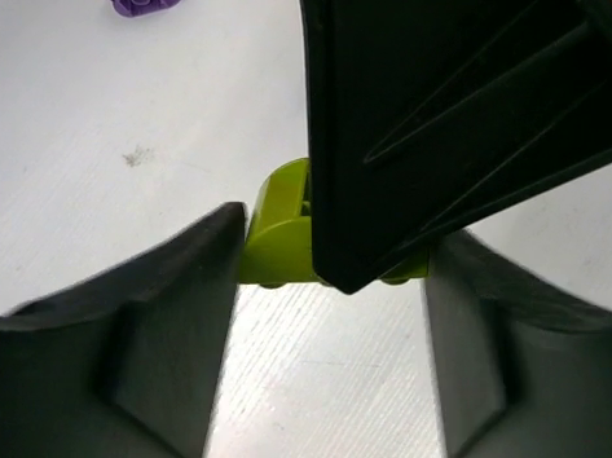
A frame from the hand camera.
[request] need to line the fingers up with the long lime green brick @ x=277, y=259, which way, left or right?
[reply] Left, I think.
